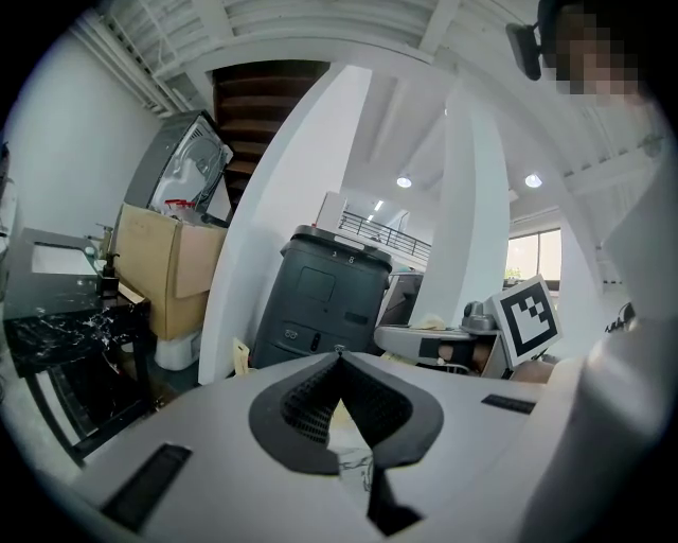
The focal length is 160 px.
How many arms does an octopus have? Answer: An octopus has eight arms.
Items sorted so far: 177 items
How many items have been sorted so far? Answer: 177 items have been sorted so far.
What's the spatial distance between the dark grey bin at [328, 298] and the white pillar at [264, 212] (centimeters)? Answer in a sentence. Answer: The Euclidean distance from the dark grey bin at [328, 298] to the white pillar at [264, 212] measures 49.2 centimetres.
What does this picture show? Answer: It shows a fisheye view from a gripper in a white-walled room, with a large dark bin, a cardboard box and a board with a black and white square marker.
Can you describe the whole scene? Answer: The camera looks past dark gripper jaws into a bright room with white walls, white pillars and a beamed ceiling. A large dark bin stands near the middle, with a cardboard box and a black marbled surface to the left and a black and white marker board to the right. Dark stairs rise behind the box, and a railing and a window can be seen further back.
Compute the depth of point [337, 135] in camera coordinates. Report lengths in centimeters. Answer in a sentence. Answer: The scene depth at point [337, 135] is 131.6 centimetres.
